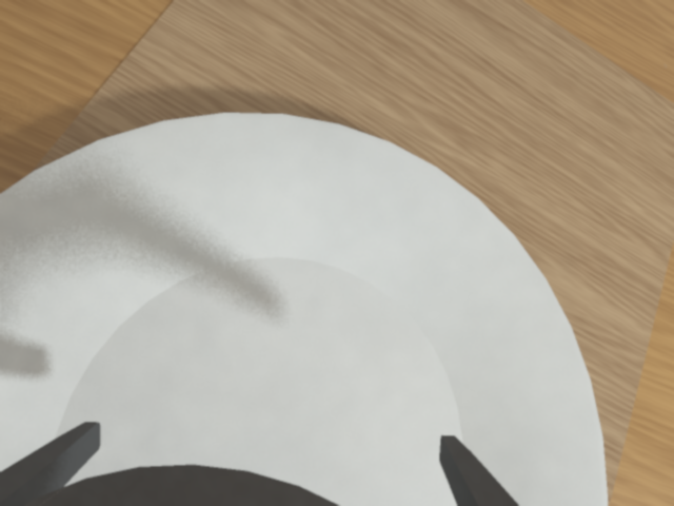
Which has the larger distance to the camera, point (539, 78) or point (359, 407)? It's point (539, 78).
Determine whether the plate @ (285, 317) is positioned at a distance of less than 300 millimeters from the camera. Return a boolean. true
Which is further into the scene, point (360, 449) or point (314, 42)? I'd go with point (314, 42).
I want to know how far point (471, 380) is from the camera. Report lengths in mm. 173 millimeters.
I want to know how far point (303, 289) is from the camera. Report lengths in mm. 167 millimeters from the camera.
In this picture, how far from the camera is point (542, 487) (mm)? It's about 164 millimeters away.
